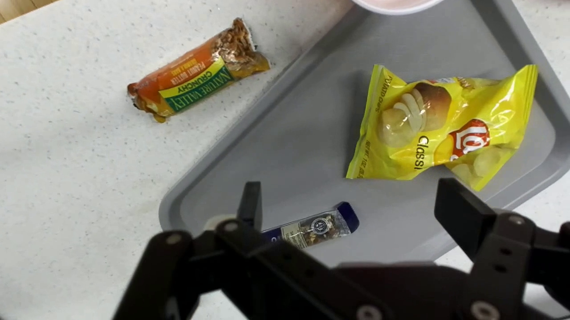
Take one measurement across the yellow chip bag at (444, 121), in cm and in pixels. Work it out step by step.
True span ≈ 13.8 cm
Endpoints: (364, 114), (526, 129)
Apparent span = √((526 - 364)² + (129 - 114)²) = 163 px
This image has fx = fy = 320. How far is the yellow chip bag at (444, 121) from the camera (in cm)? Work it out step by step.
Distance from the camera = focal length × true span / apparent span = 320 × 13.8 / 163 = 27.1 cm
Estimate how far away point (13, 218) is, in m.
0.381
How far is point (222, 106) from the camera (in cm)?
32.8
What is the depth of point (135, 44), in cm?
29.7
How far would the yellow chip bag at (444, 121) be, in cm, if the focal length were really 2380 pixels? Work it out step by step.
Distance from the camera = focal length × true span / apparent span = 2380 × 13.8 / 163 = 201.5 cm
